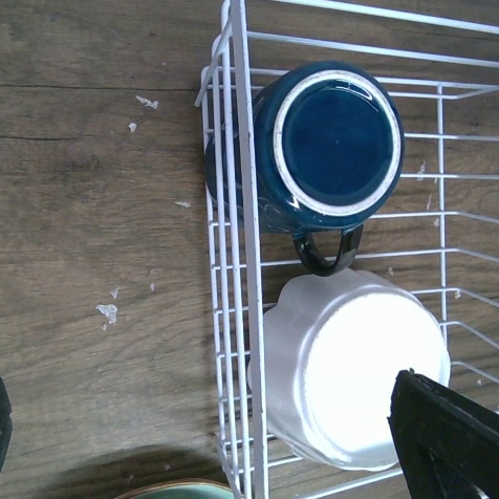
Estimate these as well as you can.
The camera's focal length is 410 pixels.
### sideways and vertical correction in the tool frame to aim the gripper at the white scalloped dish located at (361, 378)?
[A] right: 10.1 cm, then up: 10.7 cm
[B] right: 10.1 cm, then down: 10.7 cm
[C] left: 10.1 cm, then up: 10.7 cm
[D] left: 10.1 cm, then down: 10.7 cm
[B]

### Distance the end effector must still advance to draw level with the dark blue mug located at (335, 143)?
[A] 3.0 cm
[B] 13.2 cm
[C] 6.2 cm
[B]

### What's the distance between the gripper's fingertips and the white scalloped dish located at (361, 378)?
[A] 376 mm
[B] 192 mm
[B]

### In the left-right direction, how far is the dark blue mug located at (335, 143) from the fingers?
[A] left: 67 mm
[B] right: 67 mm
[B]

